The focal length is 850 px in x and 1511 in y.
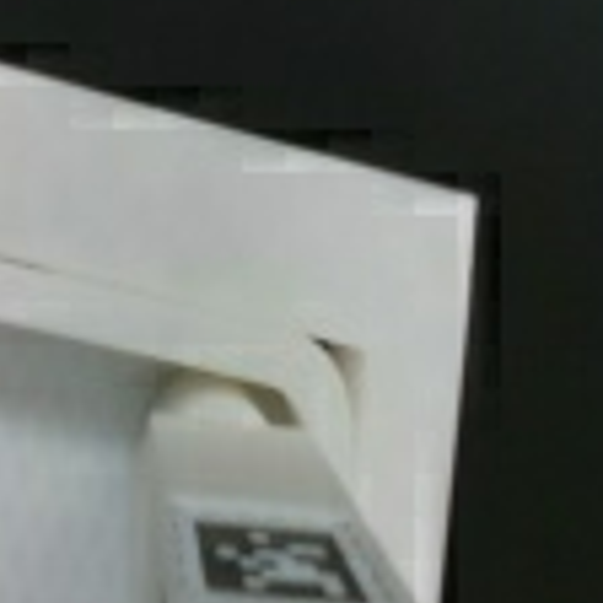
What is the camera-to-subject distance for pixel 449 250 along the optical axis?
18.1 centimetres

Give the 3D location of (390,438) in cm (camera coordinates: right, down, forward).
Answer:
(1.8, 1.6, 18.0)

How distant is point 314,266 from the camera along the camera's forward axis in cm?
17.4

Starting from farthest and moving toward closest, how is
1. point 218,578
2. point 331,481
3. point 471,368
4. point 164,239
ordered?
1. point 471,368
2. point 164,239
3. point 331,481
4. point 218,578

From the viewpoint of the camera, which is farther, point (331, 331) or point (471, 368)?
point (471, 368)

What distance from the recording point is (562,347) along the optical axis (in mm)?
215

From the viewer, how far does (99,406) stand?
19.1cm

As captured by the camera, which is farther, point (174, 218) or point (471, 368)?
point (471, 368)

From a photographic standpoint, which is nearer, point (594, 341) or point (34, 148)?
point (34, 148)

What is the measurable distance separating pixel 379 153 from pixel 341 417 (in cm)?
4.4

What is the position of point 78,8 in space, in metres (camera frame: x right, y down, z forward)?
(-0.050, -0.037, 0.186)

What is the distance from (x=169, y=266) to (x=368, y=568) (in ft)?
0.22

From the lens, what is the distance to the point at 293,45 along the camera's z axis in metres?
0.20

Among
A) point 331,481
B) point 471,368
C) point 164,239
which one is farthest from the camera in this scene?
point 471,368

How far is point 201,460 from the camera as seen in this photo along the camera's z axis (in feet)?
0.48

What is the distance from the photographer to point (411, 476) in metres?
0.18

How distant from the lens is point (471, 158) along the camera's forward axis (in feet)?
0.68

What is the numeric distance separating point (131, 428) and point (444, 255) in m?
0.07

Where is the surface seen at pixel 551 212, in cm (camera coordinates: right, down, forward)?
(6.0, -1.2, 21.3)

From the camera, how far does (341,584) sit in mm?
107

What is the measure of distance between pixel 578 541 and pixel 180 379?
0.338ft

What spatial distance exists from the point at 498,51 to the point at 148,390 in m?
0.09

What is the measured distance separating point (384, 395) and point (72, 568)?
0.07 m
